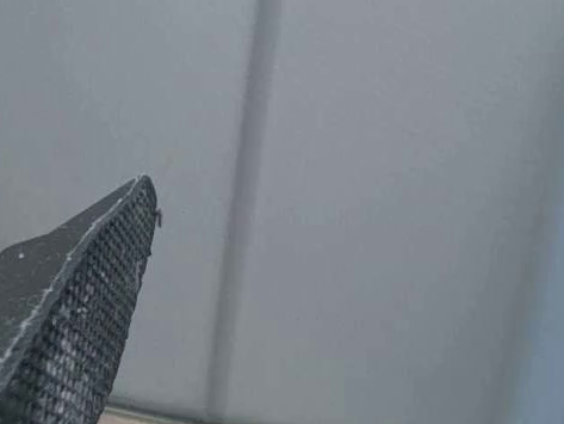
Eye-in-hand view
Pixel (534,47) or pixel (206,272): which one is farther away from the camera?
pixel (206,272)

What's the depth of pixel (37,116) in this frame?
approx. 73.3 cm

How far off is pixel (206,272) from pixel (248,137)?
approx. 14.8 cm

How far does the camera sit from pixel (248,137)?
approx. 72.3 cm

Based on this photo, what's the distance between pixel (534,47) and pixel (190,35)?
approx. 41.5 cm

